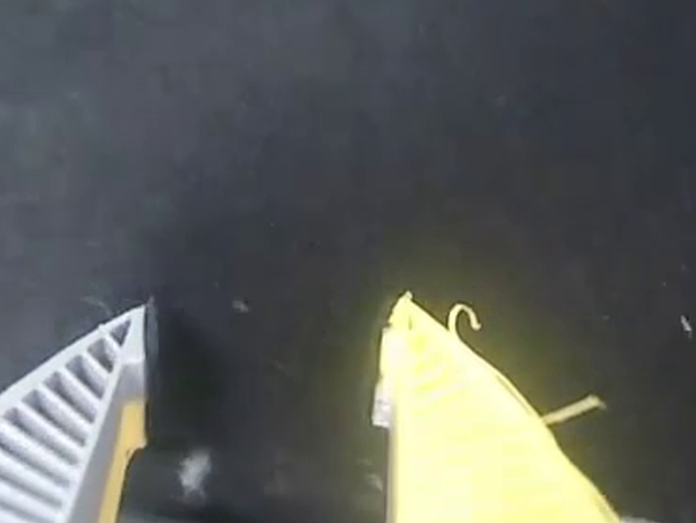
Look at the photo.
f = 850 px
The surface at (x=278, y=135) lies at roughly 12.5 centimeters from the camera.
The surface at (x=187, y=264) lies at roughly 12.7 centimeters from the camera.
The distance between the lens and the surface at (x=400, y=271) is 13.0 centimeters.
